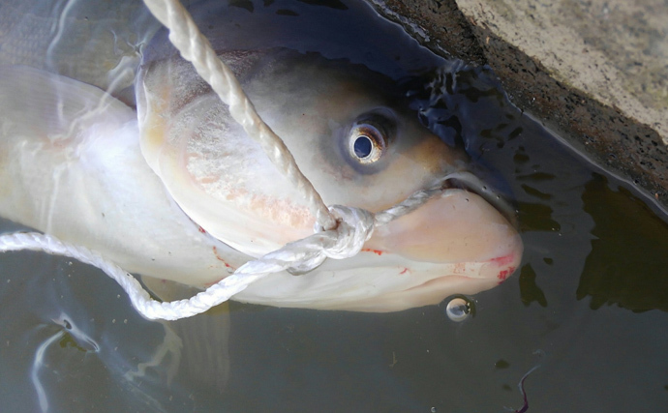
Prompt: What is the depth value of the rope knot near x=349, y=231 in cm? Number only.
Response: 36.6

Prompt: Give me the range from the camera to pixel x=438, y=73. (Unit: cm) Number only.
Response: 45.5

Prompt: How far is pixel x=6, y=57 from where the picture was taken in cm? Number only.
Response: 47.7

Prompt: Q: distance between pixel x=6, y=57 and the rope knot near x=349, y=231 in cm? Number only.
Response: 26.6

